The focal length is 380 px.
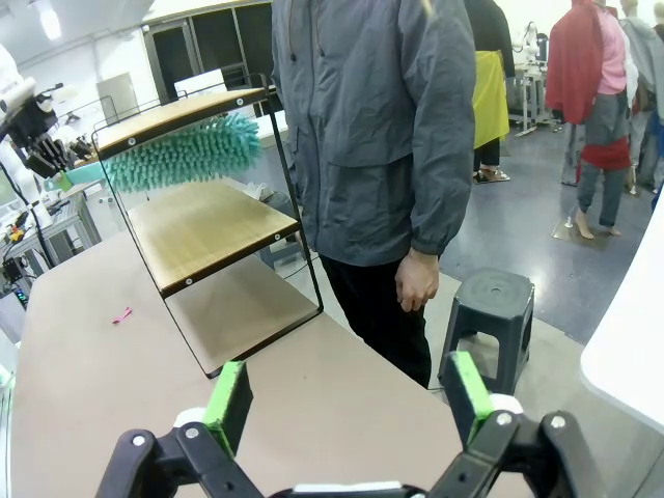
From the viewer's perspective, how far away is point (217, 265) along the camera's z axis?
45.4cm

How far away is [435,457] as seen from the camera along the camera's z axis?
350mm

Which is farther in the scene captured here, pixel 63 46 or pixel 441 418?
pixel 63 46

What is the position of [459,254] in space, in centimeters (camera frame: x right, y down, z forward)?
(72.8, -2.8, 206.5)

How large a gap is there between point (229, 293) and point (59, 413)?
391 mm

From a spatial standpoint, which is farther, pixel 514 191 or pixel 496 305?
pixel 514 191

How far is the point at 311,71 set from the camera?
62.6cm

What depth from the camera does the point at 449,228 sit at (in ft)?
1.901

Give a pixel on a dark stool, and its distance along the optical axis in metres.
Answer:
(488, 311), 1.115 metres

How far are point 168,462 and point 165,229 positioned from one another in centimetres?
55.2

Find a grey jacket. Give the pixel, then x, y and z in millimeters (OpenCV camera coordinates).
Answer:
(362,125), at (49, -213, 567)

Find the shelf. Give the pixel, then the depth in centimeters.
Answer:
[196,224], 56.8 centimeters

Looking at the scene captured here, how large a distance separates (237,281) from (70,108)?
5852mm

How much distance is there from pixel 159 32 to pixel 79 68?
1.531 m

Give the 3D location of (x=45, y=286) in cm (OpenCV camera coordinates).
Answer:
(-84.7, 8.0, 87.5)

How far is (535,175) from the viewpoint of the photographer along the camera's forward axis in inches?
107.45

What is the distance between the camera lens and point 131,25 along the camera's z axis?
4405 millimetres

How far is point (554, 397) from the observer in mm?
1124

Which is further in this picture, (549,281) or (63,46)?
(63,46)

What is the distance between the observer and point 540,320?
147.9 centimetres
